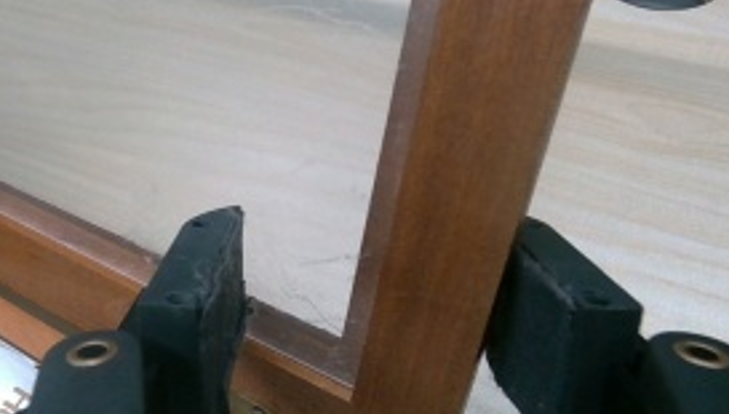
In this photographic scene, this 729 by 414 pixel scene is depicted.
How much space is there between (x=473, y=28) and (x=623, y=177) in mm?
151

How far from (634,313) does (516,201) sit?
0.019 meters

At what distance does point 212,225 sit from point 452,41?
4.5 centimetres

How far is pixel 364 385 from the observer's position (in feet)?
0.291

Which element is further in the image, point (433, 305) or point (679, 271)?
point (679, 271)

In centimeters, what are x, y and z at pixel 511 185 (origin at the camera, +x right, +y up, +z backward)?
(1.9, 0.3, -7.8)

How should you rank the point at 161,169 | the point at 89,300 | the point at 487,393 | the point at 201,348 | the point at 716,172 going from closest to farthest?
the point at 201,348, the point at 89,300, the point at 487,393, the point at 716,172, the point at 161,169

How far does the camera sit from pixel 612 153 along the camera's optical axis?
0.213 metres

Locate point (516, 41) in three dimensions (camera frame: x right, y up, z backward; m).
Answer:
(0.019, 0.020, -0.074)

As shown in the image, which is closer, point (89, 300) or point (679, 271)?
point (89, 300)

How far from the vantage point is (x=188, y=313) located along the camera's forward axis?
0.069 m

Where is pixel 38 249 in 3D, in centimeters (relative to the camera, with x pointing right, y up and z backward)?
(-8.2, -1.1, -13.9)

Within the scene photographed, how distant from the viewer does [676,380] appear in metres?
0.064

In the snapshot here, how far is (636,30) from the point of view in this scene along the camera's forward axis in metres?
0.252

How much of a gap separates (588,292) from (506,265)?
1.3cm

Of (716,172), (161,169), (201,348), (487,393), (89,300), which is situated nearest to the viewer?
(201,348)

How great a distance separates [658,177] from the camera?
20.5 centimetres

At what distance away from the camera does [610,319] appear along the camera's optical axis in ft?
0.235

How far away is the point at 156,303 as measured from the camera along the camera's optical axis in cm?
6.9

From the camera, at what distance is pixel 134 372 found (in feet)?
0.199

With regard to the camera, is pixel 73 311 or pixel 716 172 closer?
pixel 73 311

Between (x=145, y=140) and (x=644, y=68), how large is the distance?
20.1 centimetres

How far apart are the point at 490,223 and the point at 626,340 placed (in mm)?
22
